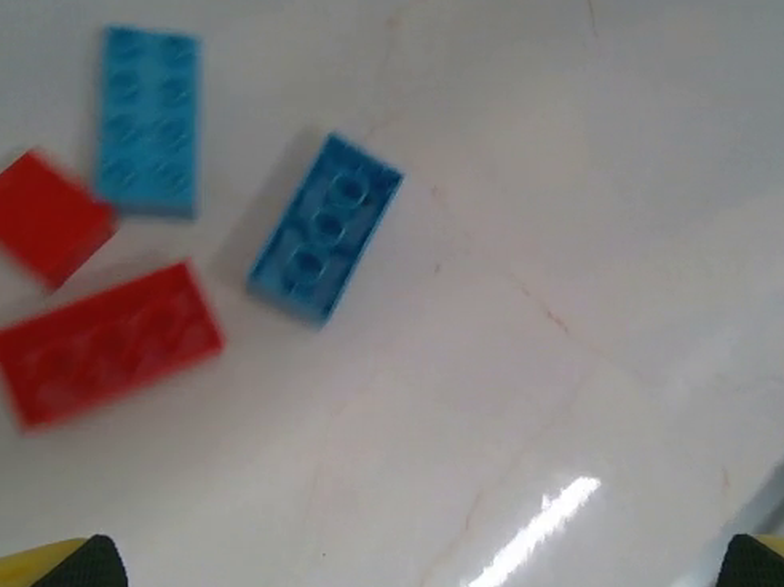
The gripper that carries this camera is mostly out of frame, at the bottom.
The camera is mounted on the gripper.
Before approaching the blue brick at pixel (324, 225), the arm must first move 0.03 m to the left and 0.01 m up.
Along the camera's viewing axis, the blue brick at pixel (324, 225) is 0.23 m out.
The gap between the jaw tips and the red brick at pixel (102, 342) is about 0.15 m.
